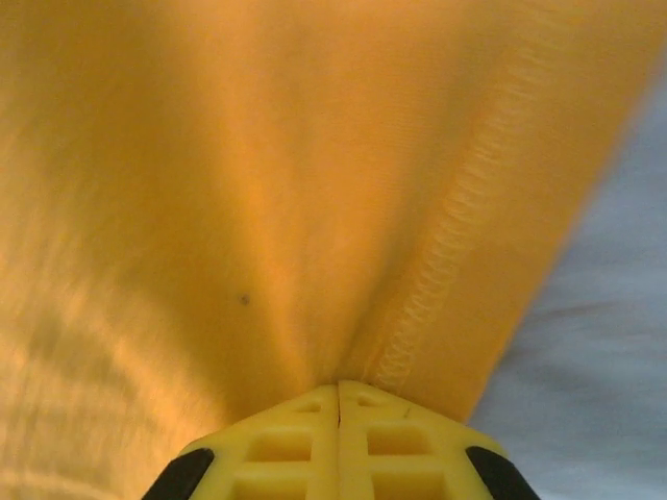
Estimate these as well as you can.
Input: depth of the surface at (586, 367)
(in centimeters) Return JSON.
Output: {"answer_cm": 7.8}
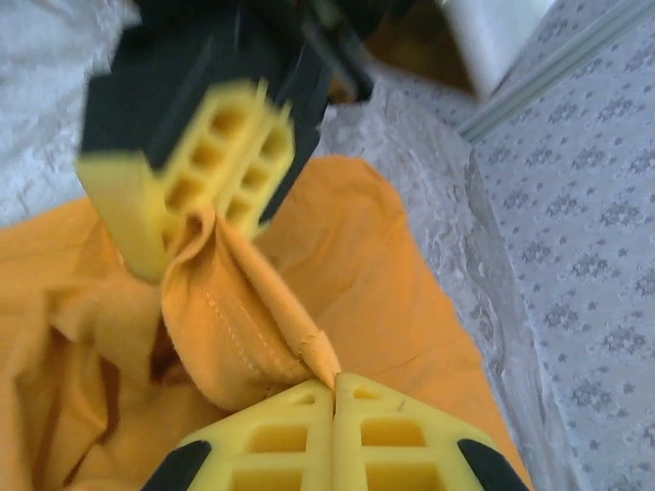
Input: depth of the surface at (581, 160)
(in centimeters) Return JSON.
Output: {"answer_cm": 65.5}
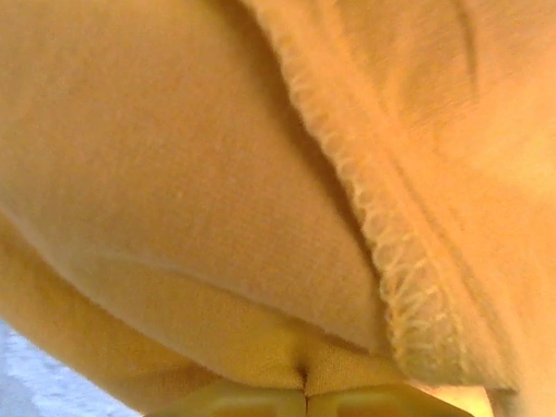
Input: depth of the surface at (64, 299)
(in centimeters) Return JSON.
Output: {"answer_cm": 8.4}
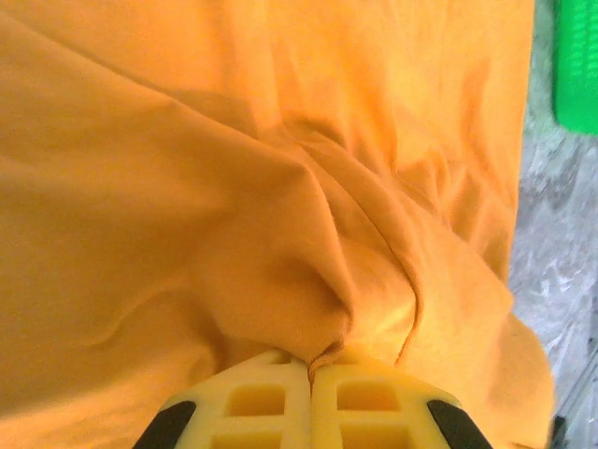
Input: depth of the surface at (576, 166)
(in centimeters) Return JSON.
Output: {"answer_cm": 40.9}
